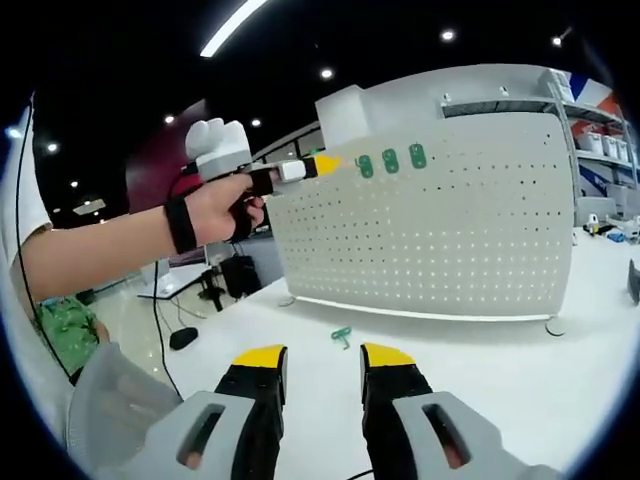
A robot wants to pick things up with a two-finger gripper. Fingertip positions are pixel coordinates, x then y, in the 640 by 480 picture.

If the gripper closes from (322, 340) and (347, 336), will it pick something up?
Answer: No

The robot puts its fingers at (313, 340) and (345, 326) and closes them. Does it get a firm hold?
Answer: No

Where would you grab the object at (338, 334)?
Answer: [[324, 342], [356, 327]]

